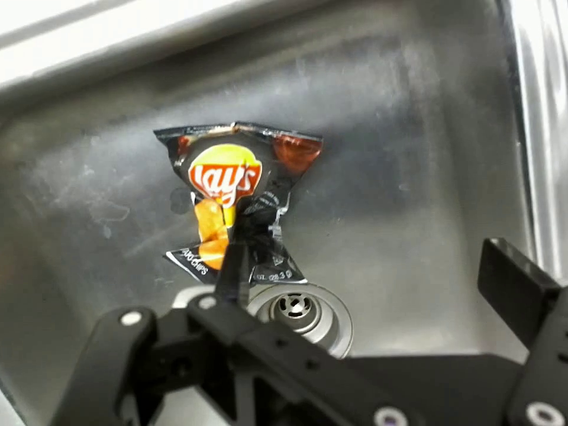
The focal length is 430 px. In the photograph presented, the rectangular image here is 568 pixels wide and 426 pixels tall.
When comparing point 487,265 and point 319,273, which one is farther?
point 319,273

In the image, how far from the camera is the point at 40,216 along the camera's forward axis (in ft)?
1.194

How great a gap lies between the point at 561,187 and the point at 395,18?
0.164 m

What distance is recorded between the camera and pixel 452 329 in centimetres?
42.4

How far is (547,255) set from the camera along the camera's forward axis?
26.1 centimetres

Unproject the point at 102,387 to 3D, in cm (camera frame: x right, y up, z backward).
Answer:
(-3.5, -3.4, -8.4)

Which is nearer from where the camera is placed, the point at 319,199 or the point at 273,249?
the point at 273,249

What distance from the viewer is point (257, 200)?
1.039ft

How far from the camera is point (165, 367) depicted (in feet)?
0.350

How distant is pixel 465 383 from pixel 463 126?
0.814 feet

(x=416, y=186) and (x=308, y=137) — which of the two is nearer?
(x=308, y=137)

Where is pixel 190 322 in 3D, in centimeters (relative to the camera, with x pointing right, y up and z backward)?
(-2.4, -2.8, -11.2)

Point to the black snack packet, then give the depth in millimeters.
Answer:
[222, 177], 305 millimeters

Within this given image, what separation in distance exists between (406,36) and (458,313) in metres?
0.258

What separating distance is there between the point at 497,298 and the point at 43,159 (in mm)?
347

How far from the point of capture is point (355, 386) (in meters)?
0.077

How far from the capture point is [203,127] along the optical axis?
12.89 inches

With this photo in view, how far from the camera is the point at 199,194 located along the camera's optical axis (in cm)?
33.0
